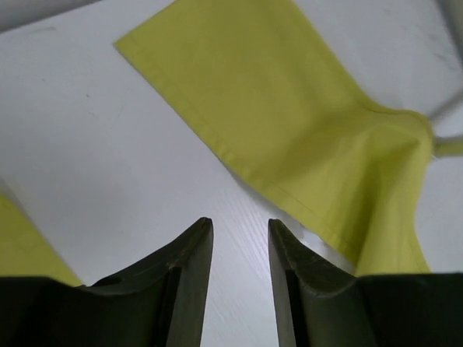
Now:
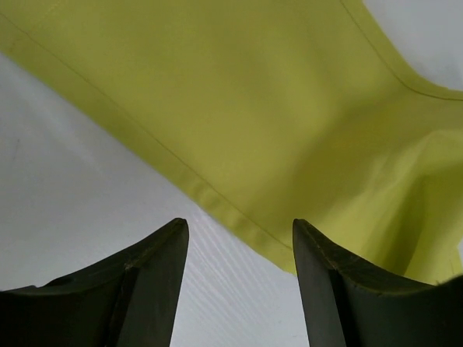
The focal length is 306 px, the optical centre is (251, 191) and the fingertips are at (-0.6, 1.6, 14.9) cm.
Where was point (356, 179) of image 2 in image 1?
[327, 151]
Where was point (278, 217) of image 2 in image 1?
[277, 173]
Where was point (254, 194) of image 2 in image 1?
[261, 160]
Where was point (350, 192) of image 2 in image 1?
[322, 158]
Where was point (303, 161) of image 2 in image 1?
[294, 143]
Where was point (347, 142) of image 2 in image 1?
[322, 133]
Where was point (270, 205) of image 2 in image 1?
[272, 166]
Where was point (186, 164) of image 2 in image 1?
[219, 136]
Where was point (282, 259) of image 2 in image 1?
[279, 198]
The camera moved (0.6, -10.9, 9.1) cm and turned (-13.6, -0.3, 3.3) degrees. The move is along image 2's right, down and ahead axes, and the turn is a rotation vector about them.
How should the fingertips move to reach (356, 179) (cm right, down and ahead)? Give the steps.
Match in image 1: (327, 151)
Lens distortion: small
Corrected for the turn = (327, 151) rotated by (13.6, 0.3, -3.3) degrees = (329, 68)
Disparity in y = 68 − 179 = -111 px
Pixels from centre = 68 − 191 = -123 px
Depth = (focal length × move down − pixels from centre × move ahead) / disparity = (306 × (-10.9) − (-123) × 9.1) / (-111) = (-3335.4 − (-1119.3)) / (-111) = -2216.1 / (-111) = 20.0 cm
Right of the camera = (x − centre x) × depth / focal length = (356 − 251) × 20.0 / 306 = 6.9 cm
Down from the camera = (y − centre y) × depth / focal length = (179 − 191) × 20.0 / 306 = -0.8 cm
From the fingertips = (right, down, depth) − fingertips = (6.9, -0.8, 20.0) − (-0.6, 1.6, 14.9) = (7.5, -2.4, 5.1) cm
Would closing now pinch that exact spot? no
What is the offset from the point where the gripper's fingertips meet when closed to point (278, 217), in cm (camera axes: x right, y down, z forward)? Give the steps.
Match in image 1: (277, 173)
Lens distortion: small
Corrected for the turn = (277, 173) rotated by (13.6, 0.3, -3.3) degrees = (277, 96)
Disparity in y = 96 − 217 = -121 px
Pixels from centre = 96 − 191 = -95 px
Depth = (focal length × move down − pixels from centre × move ahead) / disparity = (306 × (-10.9) − (-95) × 9.1) / (-121) = (-3335.4 − (-864.5)) / (-121) = -2470.9 / (-121) = 20.4 cm
Right of the camera = (x − centre x) × depth / focal length = (278 − 251) × 20.4 / 306 = 1.8 cm
Down from the camera = (y − centre y) × depth / focal length = (217 − 191) × 20.4 / 306 = 1.7 cm
From the fingertips = (right, down, depth) − fingertips = (1.8, 1.7, 20.4) − (-0.6, 1.6, 14.9) = (2.4, 0.1, 5.5) cm
Would closing now pinch that exact spot? no
